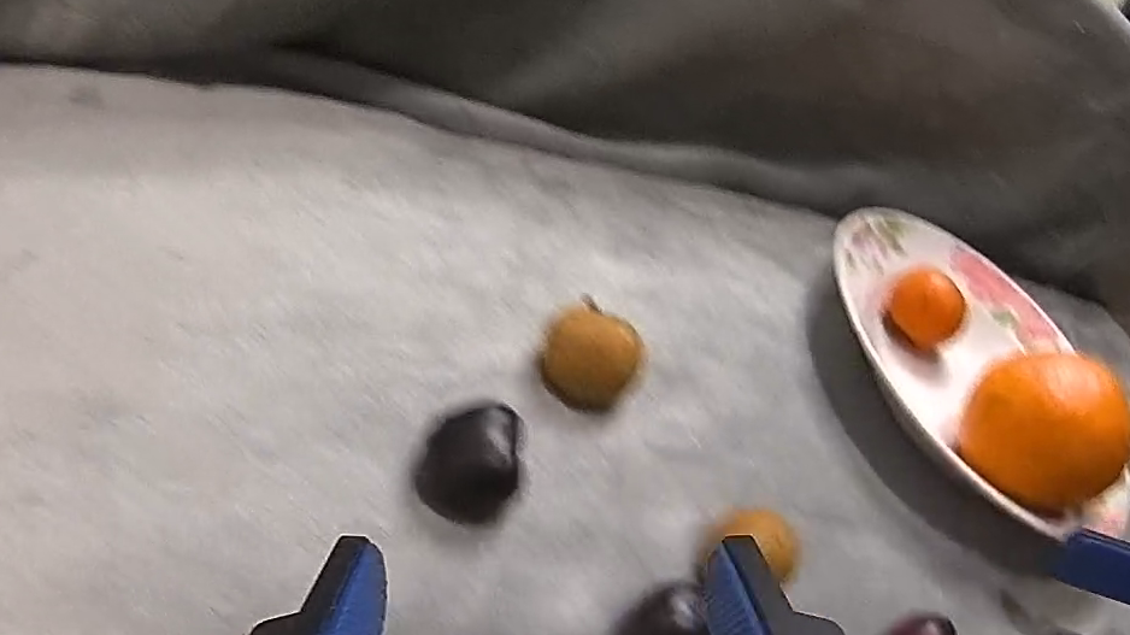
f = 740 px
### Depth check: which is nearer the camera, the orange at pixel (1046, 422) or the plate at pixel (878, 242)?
the orange

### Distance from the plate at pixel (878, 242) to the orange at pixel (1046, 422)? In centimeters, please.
about 12.2 centimeters

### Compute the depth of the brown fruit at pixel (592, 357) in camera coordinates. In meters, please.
about 0.203 meters

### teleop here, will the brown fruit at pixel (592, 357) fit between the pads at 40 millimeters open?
yes

